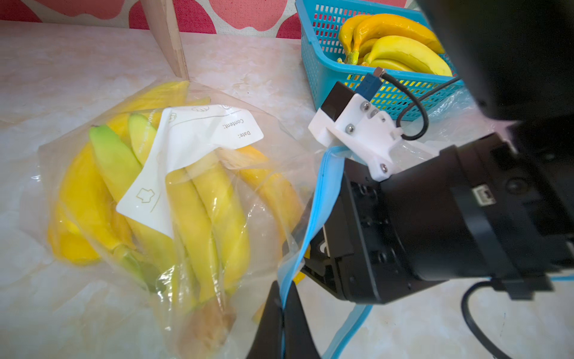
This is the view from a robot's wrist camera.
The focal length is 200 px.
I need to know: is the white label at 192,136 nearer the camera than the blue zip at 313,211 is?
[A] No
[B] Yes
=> [A]
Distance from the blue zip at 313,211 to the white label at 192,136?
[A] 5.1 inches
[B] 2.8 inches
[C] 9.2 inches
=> [A]
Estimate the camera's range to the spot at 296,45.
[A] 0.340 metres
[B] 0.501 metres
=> [B]
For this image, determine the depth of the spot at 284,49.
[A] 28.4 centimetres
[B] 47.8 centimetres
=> [B]
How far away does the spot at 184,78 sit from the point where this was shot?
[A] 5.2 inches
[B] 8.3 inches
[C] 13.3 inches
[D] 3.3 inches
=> [C]
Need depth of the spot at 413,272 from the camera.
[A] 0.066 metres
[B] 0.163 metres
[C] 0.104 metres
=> [C]
